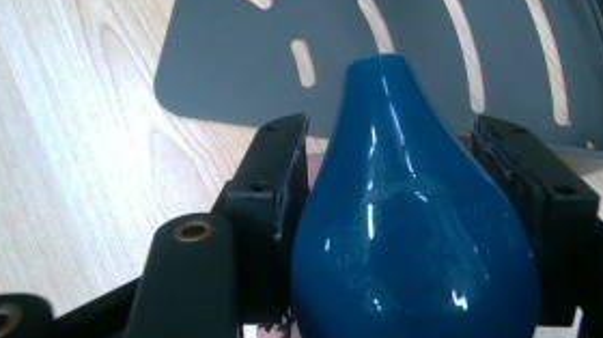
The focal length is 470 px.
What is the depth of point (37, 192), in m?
0.205
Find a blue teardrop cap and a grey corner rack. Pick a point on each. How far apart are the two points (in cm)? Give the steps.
Blue teardrop cap: pixel (410, 252), depth ≈ 6.9 cm
Grey corner rack: pixel (580, 26), depth ≈ 23.4 cm
Offset in the image plane ≈ 13.0 cm
Depth offset = 23.4 − 6.9 = 16.5 cm
Total distance = √(offset in the image plane² + depth offset²) = √(13.0² + 16.5²) = 21.0 cm
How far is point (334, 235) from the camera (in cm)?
7.3
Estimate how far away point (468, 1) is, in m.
0.235
